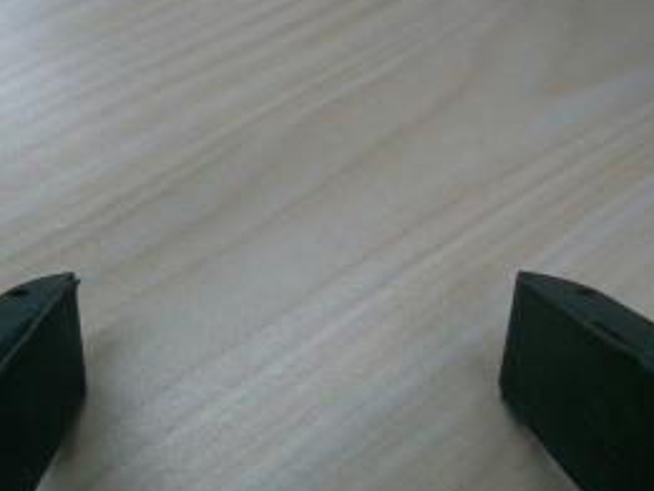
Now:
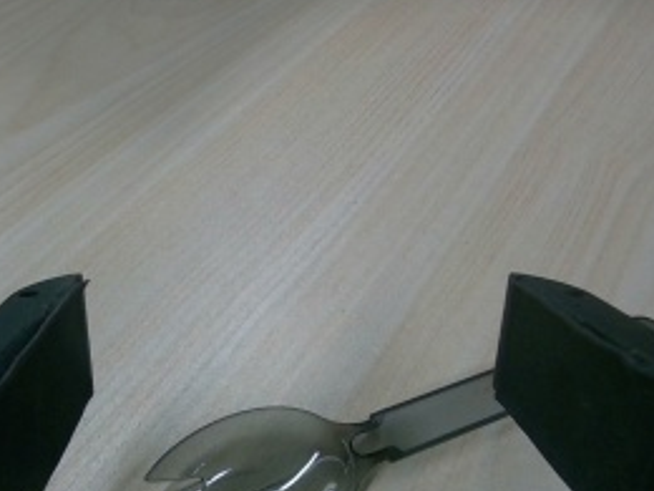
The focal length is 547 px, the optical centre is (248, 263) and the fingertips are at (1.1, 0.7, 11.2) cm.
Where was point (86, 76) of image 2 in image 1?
[626, 41]
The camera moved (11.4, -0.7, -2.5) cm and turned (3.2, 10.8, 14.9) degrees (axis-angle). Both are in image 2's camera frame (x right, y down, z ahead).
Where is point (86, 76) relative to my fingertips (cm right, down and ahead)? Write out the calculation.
Same point in image 1: (626, 41)
Lens distortion: small
Corrected for the turn = (626, 41) rotated by (-3.2, -10.8, -14.9) degrees = (429, 27)
Parallax in x = 429 - 86 = 343 px
Pixels from centre = 429 - 248 = 181 px
Depth = (focal length × move right - pixels from centre × move ahead) / parallax = (547 × 11.4 - 181 × (-2.5)) / 343 = (6235.8 - (-452.5)) / 343 = 6688.3 / 343 = 19.5 cm
Right of the camera = (x - centre x) × depth / focal length = (86 - 248) × 19.5 / 547 = -5.8 cm
Down from the camera = (y - centre y) × depth / focal length = (76 - 263) × 19.5 / 547 = -6.7 cm
Offset = (right, down, depth) - fingertips = (-5.8, -6.7, 19.5) - (1.1, 0.7, 11.2) = (-6.9, -7.4, 8.3) cm
Is that point where the fingertips would close? no
